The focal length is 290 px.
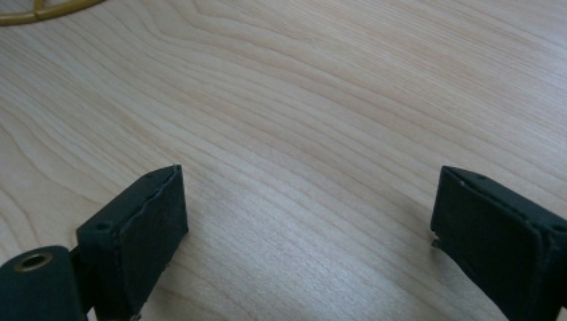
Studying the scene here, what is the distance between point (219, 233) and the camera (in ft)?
0.334

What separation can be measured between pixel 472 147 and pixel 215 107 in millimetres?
111

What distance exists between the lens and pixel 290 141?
0.121 m

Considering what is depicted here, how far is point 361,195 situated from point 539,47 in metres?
0.135

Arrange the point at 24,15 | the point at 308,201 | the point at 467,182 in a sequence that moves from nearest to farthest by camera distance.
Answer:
the point at 467,182, the point at 308,201, the point at 24,15

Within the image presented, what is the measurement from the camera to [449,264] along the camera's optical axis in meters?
0.097

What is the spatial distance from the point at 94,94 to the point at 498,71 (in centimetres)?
19.4

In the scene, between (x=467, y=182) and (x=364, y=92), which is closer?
(x=467, y=182)

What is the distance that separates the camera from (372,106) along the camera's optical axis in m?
0.131

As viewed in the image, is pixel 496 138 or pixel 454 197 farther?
pixel 496 138

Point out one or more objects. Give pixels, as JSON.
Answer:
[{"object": "yellow ring", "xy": [40, 12]}]

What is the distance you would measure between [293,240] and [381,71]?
0.307 ft

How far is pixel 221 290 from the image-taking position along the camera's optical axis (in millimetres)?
93

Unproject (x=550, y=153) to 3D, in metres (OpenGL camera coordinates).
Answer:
(0.111, 0.003, -0.119)

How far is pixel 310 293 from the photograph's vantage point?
0.304ft

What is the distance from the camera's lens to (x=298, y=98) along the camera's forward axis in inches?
5.23

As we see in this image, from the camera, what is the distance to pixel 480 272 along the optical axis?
0.071 meters

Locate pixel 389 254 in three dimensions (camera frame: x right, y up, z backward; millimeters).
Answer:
(36, -32, -99)
